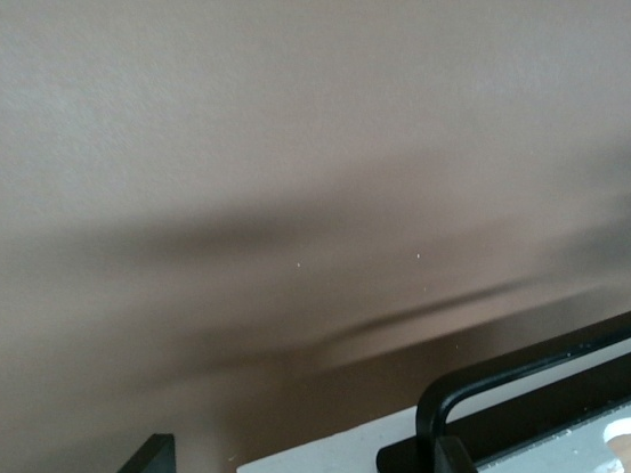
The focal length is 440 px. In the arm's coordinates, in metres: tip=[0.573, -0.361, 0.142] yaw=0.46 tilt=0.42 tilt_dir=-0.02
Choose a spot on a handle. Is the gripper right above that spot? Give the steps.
Handle: at (405, 462)
Spot straight below the gripper: (237, 315)
Error right in the image ~ 0.048 m
Error up in the image ~ -0.028 m
Image right, in the arm's axes = (cos(yaw), sin(yaw)) = (cos(0.46), sin(0.46)) = (0.896, 0.444)
Image up, in the arm's axes = (-sin(yaw), cos(yaw)) = (-0.444, 0.896)
Move = error right * image right + error up * image up = 0.048 * (0.896, 0.444) + (-0.028) * (-0.444, 0.896) = (0.055, -0.004) m
Goal = tip + move = (0.573, -0.361) + (0.055, -0.004) = (0.628, -0.365) m
Length of the move = sqrt(0.055**2 + (-0.004)**2) = 0.055 m
Lined up (within 0.02 m)? 0.055 >= 0.02, so no
